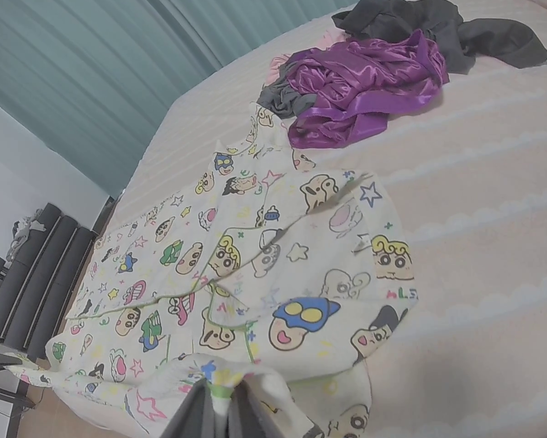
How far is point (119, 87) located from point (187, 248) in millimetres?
1768

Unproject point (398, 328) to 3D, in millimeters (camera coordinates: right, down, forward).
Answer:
(97, 76, 160)

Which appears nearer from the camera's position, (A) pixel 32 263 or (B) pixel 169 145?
(B) pixel 169 145

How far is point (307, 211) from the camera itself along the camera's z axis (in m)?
0.256

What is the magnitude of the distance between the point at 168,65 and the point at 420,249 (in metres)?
1.764

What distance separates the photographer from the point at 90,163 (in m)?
1.772

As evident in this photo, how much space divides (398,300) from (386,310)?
0.51 inches

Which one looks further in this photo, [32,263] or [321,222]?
[32,263]

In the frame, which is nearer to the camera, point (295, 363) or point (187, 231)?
point (295, 363)

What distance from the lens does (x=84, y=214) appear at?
1.741 m

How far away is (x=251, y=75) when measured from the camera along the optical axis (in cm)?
76.5

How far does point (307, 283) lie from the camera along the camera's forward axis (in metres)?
0.207

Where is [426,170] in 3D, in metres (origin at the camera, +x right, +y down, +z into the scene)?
(0.165, -0.055, 0.242)

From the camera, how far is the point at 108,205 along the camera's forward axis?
6.569 ft

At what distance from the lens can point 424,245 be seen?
0.637 feet

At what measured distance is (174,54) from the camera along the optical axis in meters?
1.317

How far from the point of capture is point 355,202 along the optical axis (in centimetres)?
24.6

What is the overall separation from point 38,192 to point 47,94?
0.837 m

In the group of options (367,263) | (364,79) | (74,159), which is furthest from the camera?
(74,159)

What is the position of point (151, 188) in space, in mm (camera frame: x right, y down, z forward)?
(-310, -88, 560)

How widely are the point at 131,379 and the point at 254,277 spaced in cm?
19.6

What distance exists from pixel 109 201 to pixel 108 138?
68.8 centimetres

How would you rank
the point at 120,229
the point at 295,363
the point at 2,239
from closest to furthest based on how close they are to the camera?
the point at 295,363, the point at 120,229, the point at 2,239
